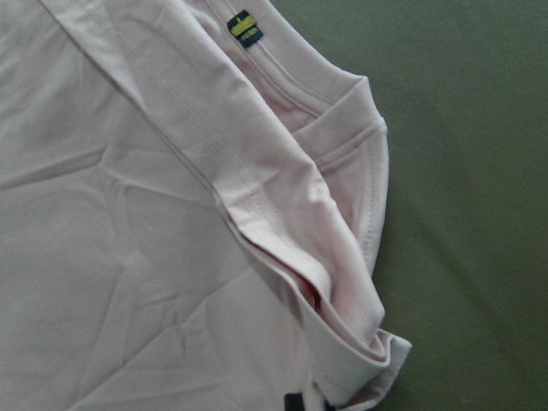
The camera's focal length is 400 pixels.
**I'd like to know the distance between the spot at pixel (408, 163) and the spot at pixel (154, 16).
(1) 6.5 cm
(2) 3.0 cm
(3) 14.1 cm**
3

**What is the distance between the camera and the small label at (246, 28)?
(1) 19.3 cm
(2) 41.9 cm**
1

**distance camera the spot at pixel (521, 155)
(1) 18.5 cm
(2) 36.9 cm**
1

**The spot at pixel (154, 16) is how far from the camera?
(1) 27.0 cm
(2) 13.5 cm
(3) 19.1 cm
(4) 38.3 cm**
3

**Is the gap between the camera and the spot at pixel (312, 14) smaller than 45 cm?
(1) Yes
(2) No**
1

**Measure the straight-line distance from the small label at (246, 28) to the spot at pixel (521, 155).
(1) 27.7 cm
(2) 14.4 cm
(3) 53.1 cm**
2

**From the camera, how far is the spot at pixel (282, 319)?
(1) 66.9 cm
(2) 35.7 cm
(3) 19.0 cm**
3

